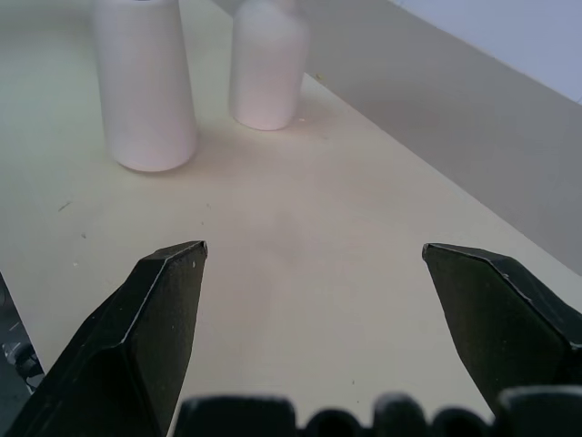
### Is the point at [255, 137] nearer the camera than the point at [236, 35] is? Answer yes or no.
no

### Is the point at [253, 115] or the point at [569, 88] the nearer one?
the point at [253, 115]

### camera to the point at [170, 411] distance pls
7.2 cm

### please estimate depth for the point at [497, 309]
7.1 cm

